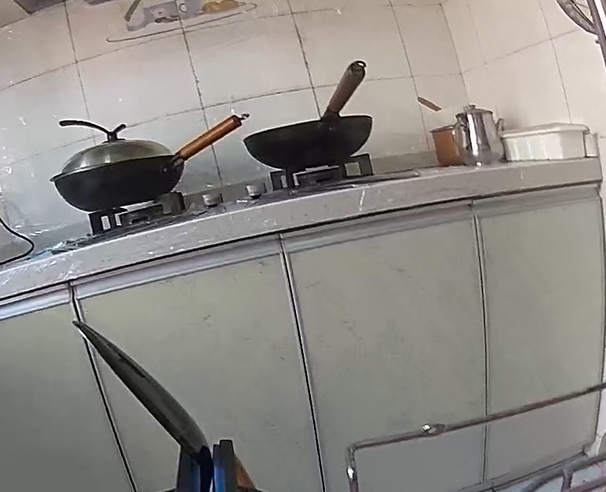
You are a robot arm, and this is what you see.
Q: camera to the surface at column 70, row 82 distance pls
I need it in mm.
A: 1295 millimetres
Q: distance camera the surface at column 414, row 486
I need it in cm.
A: 100.7 centimetres
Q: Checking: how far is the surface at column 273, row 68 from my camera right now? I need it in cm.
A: 140.7 centimetres
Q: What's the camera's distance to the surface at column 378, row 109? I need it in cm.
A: 147.2 centimetres
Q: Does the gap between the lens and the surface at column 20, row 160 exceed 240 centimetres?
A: Nope
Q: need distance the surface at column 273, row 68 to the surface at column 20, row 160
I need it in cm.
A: 81.6 centimetres
